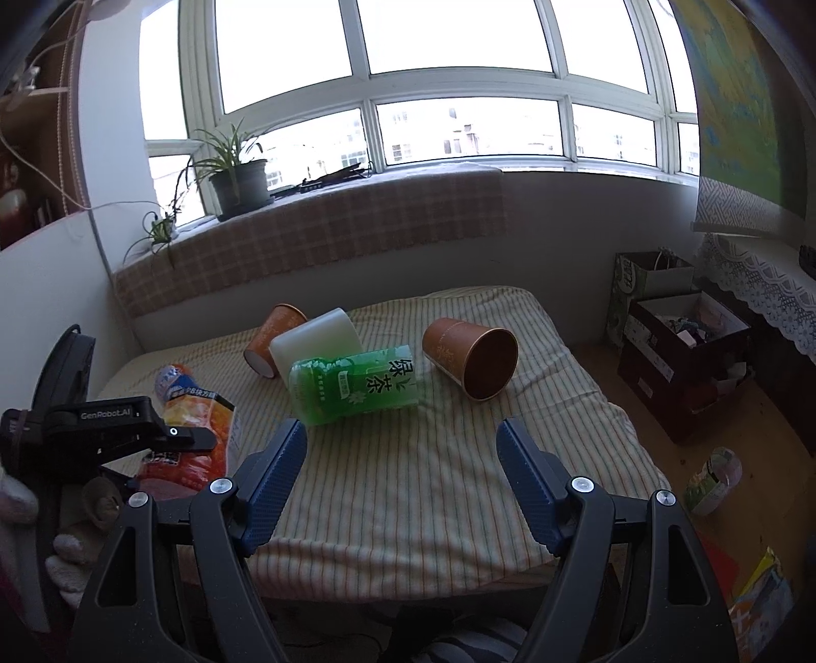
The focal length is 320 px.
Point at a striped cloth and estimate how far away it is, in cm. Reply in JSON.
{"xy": [401, 505], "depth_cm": 21.9}
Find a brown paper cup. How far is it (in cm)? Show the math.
Location: (477, 369)
Edge pixels: (441, 318), (508, 381)
Span in pixels = sqrt((508 - 441)**2 + (381 - 318)**2) = 92 px
Real span ~ 9.6 cm
Distance from the camera = focal length * real span / span in pixels = 320 * 9.6 / 92 = 33.4 cm
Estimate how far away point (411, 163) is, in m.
1.16
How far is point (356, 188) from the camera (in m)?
0.52
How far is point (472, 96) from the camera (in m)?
1.01
